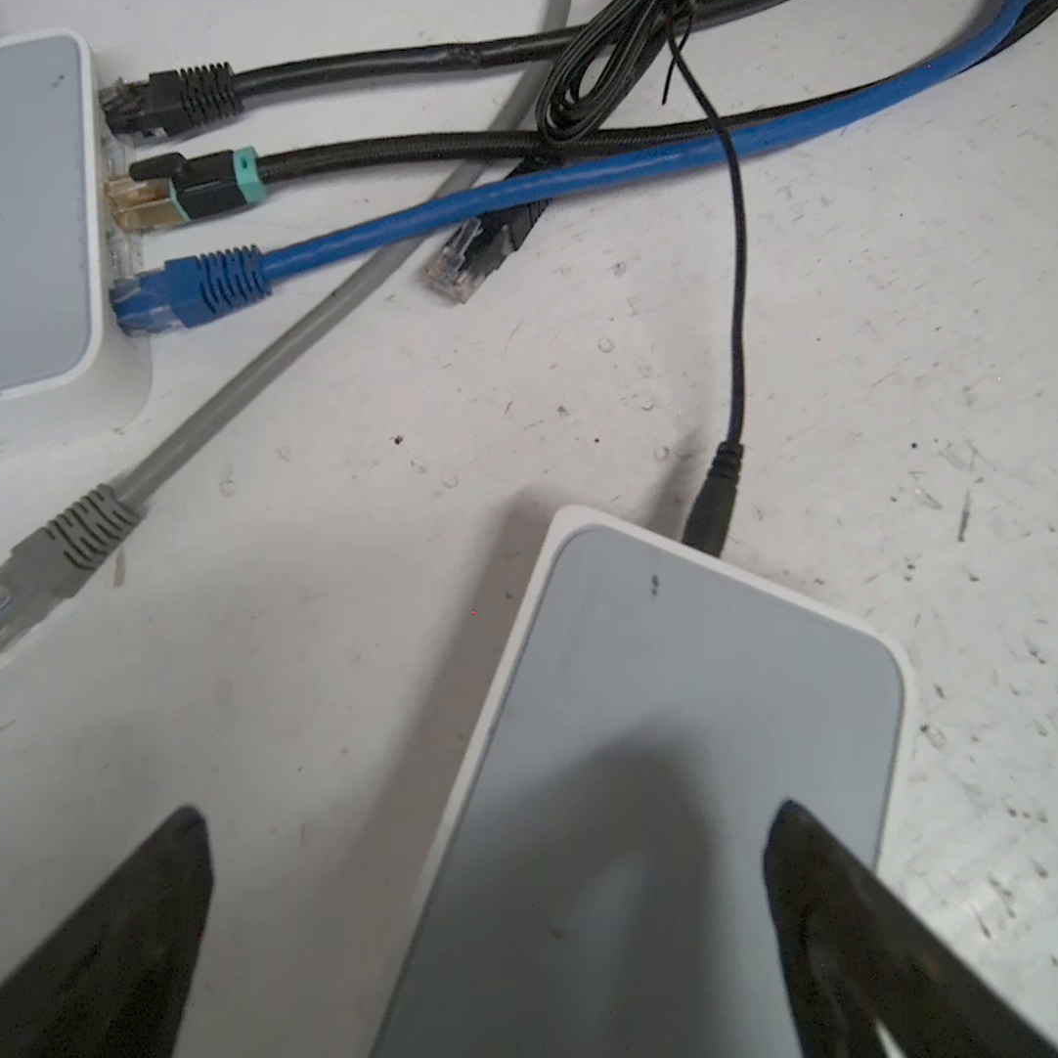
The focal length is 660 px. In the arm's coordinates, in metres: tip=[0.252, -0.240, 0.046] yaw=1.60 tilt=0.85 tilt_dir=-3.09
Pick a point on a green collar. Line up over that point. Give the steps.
Green collar: at (198, 183)
Going straight down, the gripper lands at: (477, 825)
Error right in the picture ≈ -0.068 m
Error up in the picture ≈ 0.132 m
Picture right, in the arm's axes = (cos(yaw), sin(yaw)) = (cos(1.60), sin(1.60)) = (-0.029, 1.000)
Picture up, in the arm's axes = (-sin(yaw), cos(yaw)) = (-1.000, -0.029)
Move = error right · picture right + error up · picture up = -0.068 · (-0.029, 1.000) + 0.132 · (-1.000, -0.029) = (-0.130, -0.072) m
Goal = tip + move = (0.252, -0.240) + (-0.130, -0.072) = (0.122, -0.312) m
Distance to move = √((-0.130)² + (-0.072)²) = 0.149 m
Lined up before the move (within 0.02 m)? 0.149 ≥ 0.02, so no
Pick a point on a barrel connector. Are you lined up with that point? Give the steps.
Barrel connector: at (715, 494)
Going straight down, the gripper lands at: (477, 825)
Error right in the picture ≈ 0.052 m
Error up in the picture ≈ 0.058 m
Picture right, in the arm's axes = (cos(yaw), sin(yaw)) = (cos(1.60), sin(1.60)) = (-0.029, 1.000)
Picture up, in the arm's axes = (-sin(yaw), cos(yaw)) = (-1.000, -0.029)
Move = error right · picture right + error up · picture up = 0.052 · (-0.029, 1.000) + 0.058 · (-1.000, -0.029) = (-0.060, 0.050) m
Goal = tip + move = (0.252, -0.240) + (-0.060, 0.050) = (0.192, -0.190) m
Distance to move = √((-0.060)² + 0.050²) = 0.078 m
Lined up (within 0.02 m)? 0.078 ≥ 0.02, so no
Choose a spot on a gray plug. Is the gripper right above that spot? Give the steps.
Gray plug: at (24, 586)
Going straight down, the gripper lands at: (477, 825)
Error right in the picture ≈ -0.097 m
Error up in the picture ≈ 0.042 m
Picture right, in the arm's axes = (cos(yaw), sin(yaw)) = (cos(1.60), sin(1.60)) = (-0.029, 1.000)
Picture up, in the arm's axes = (-sin(yaw), cos(yaw)) = (-1.000, -0.029)
Move = error right · picture right + error up · picture up = -0.097 · (-0.029, 1.000) + 0.042 · (-1.000, -0.029) = (-0.039, -0.098) m
Goal = tip + move = (0.252, -0.240) + (-0.039, -0.098) = (0.213, -0.338) m
Distance to move = √((-0.039)² + (-0.098)²) = 0.105 m
Lined up (within 0.02 m)? 0.105 ≥ 0.02, so no
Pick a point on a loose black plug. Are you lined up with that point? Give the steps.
Loose black plug: at (466, 257)
Going straight down, the gripper lands at: (477, 825)
Error right in the picture ≈ -0.003 m
Error up in the picture ≈ 0.118 m
Picture right, in the arm's axes = (cos(yaw), sin(yaw)) = (cos(1.60), sin(1.60)) = (-0.029, 1.000)
Picture up, in the arm's axes = (-sin(yaw), cos(yaw)) = (-1.000, -0.029)
Move = error right · picture right + error up · picture up = -0.003 · (-0.029, 1.000) + 0.118 · (-1.000, -0.029) = (-0.118, -0.006) m
Goal = tip + move = (0.252, -0.240) + (-0.118, -0.006) = (0.134, -0.246) m
Distance to move = √((-0.118)² + (-0.006)²) = 0.118 m
Lined up (within 0.02 m)? 0.118 ≥ 0.02, so no
